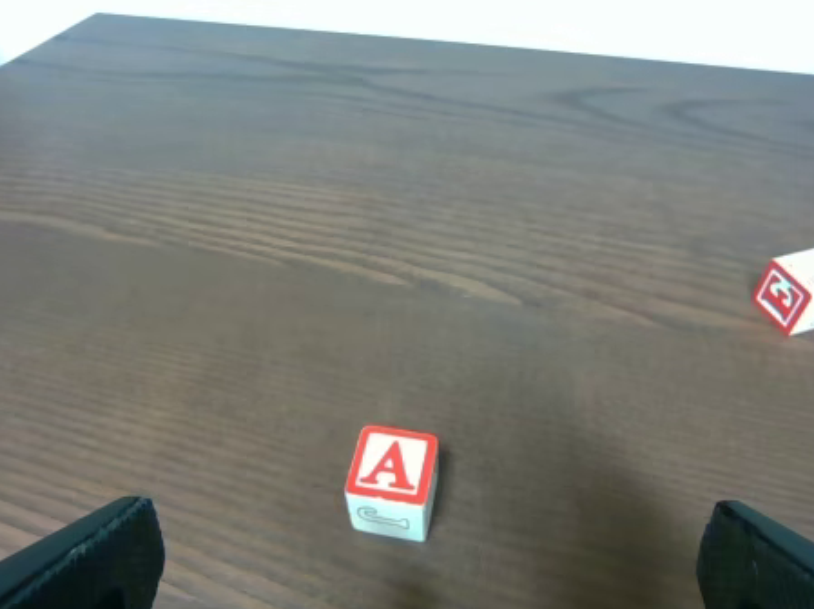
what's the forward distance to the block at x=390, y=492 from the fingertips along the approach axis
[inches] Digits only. 3.7
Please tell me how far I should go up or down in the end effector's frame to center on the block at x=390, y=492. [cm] 7.6 down
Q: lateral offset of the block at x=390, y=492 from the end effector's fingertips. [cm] 1.2 to the left
